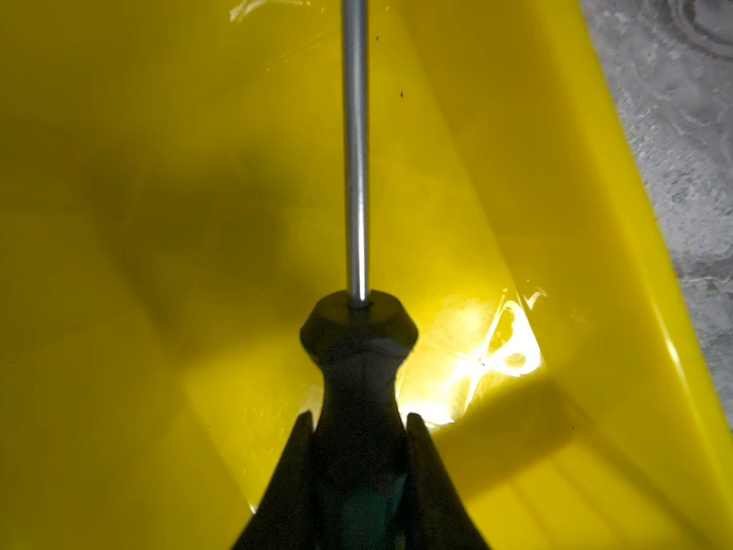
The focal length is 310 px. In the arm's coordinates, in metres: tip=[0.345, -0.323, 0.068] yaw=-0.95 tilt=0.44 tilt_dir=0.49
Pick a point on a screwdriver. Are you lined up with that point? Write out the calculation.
Screwdriver: at (358, 333)
Going straight down, the gripper lands at: (356, 372)
Error right in the image ≈ -0.002 m
Error up in the image ≈ 0.036 m
Image right, in the arm's axes = (cos(yaw), sin(yaw)) = (cos(-0.95), sin(-0.95)) = (0.582, -0.813)
Image up, in the arm's axes = (-sin(yaw), cos(yaw)) = (0.813, 0.582)
Move = error right · image right + error up · image up = -0.002 · (0.582, -0.813) + 0.036 · (0.813, 0.582) = (0.028, 0.023) m
New position = tip + move = (0.345, -0.323) + (0.028, 0.023) = (0.373, -0.300) m
Length of the move = √(0.028² + 0.023²) = 0.036 m
Lined up (within 0.02 m)? 0.036 ≥ 0.02, so no
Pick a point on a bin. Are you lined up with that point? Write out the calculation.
Bin: at (122, 239)
Going straight down, the gripper lands at: (356, 372)
Error right in the image ≈ -0.102 m
Error up in the image ≈ 0.060 m
Image right, in the arm's axes = (cos(yaw), sin(yaw)) = (cos(-0.95), sin(-0.95)) = (0.582, -0.813)
Image up, in the arm's axes = (-sin(yaw), cos(yaw)) = (0.813, 0.582)
Move = error right · image right + error up · image up = -0.102 · (0.582, -0.813) + 0.060 · (0.813, 0.582) = (-0.011, 0.118) m
New position = tip + move = (0.345, -0.323) + (-0.011, 0.118) = (0.334, -0.205) m
Length of the move = √((-0.011)² + 0.118²) = 0.119 m
Lined up (within 0.02 m)? 0.119 ≥ 0.02, so no
